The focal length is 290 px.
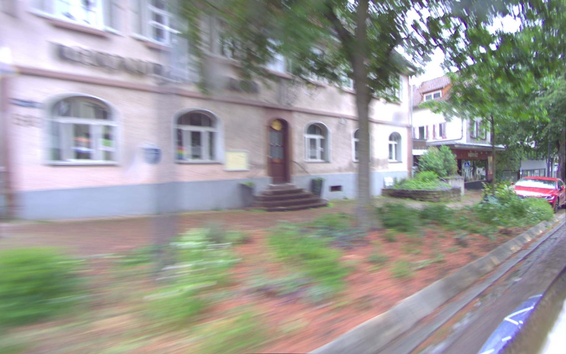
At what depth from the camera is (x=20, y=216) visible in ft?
22.0

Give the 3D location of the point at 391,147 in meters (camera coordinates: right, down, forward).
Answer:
(6.88, -1.54, 17.86)

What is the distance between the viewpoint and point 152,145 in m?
8.59

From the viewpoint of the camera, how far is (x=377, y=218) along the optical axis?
671 centimetres

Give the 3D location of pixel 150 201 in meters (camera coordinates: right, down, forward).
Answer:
(-3.73, 0.77, 8.47)

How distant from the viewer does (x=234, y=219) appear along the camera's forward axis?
318 inches

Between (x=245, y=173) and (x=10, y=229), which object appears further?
(x=245, y=173)

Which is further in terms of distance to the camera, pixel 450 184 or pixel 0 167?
pixel 450 184

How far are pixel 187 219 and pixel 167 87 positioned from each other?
5337mm

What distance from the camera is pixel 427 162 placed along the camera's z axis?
1869 cm

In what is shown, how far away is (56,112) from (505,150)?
36.9 meters

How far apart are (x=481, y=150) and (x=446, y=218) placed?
23145 mm

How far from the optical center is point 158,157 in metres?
8.71

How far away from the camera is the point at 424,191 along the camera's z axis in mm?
14268

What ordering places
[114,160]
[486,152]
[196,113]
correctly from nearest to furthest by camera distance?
[114,160] < [196,113] < [486,152]

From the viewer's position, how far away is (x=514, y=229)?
22.3 feet

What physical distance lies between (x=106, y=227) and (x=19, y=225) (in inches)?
67.5

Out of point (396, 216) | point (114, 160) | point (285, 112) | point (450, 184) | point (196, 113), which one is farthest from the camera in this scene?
point (450, 184)

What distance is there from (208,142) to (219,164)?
0.80 m

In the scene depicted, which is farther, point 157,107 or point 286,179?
point 286,179

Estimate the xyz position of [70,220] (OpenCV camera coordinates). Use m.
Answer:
(-5.00, 1.07, 7.02)

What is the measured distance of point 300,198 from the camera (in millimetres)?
10690

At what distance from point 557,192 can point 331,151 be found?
9.44 m
